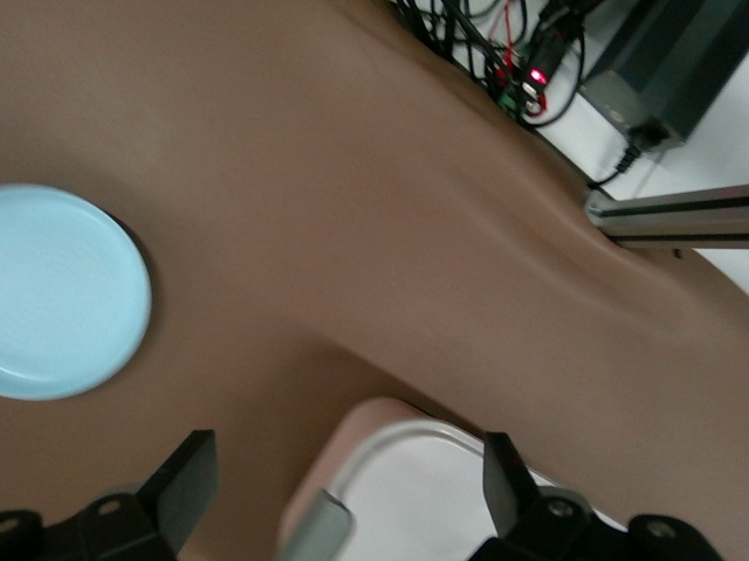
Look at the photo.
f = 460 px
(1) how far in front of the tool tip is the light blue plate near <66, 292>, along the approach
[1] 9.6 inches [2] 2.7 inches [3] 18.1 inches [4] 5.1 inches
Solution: [1]
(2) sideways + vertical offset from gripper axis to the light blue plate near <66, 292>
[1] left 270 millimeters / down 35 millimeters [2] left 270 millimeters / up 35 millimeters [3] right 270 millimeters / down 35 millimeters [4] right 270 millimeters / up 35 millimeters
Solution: [2]
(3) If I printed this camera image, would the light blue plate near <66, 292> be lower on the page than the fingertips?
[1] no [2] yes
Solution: [1]
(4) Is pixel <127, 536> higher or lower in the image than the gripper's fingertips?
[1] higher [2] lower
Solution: [2]
